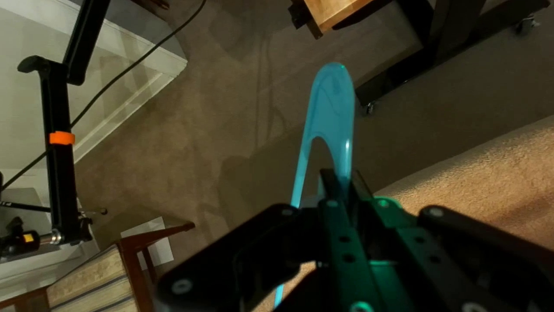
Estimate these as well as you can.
From where the picture was taken, the surface at <411, 48> is about 46.5 in away.
When the surface at <38, 106> and the surface at <30, 216> are compared by distance to the camera, the closer is the surface at <38, 106>.
Seen from the camera, the surface at <84, 293> lies at a depth of 45.0 in.
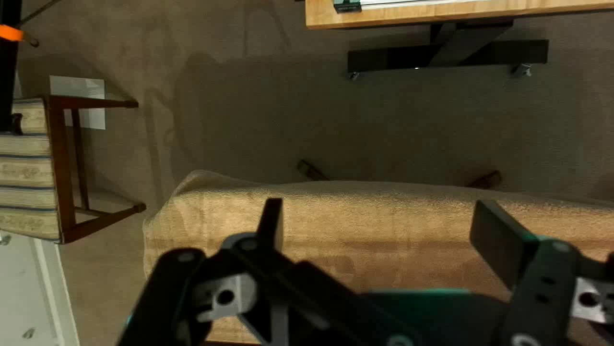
From where the picture was taken, the surface at <525, 138> is about 48.1 in away.
When the surface at <404, 37> and the surface at <118, 151> are compared by distance to the camera, the closer is the surface at <404, 37>.
Seen from the camera, the surface at <283, 32> lies at a depth of 53.0 in.
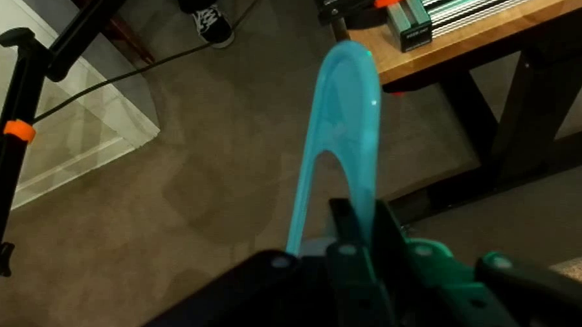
From where the picture was taken, the surface at <117, 240> is about 60.3 in away.
When the surface at <283, 0> and the surface at <452, 272> are compared by distance to the camera, the closer is the surface at <452, 272>.
Seen from the camera, the surface at <526, 159> lies at a depth of 42.8 in.
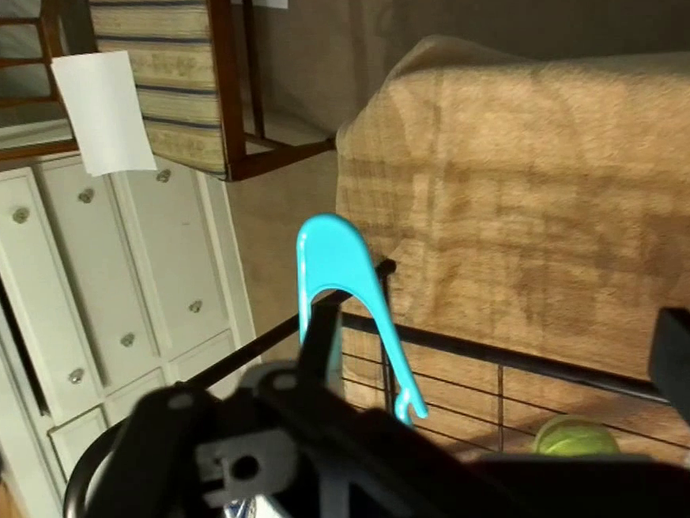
From where the picture was taken, the surface at <612, 388> is about 16.6 in away.
When the surface at <689, 418> and the surface at <185, 182> are compared by distance to the camera, the closer is the surface at <689, 418>.
Seen from the camera, the surface at <217, 477> lies at a depth of 4.5 in.
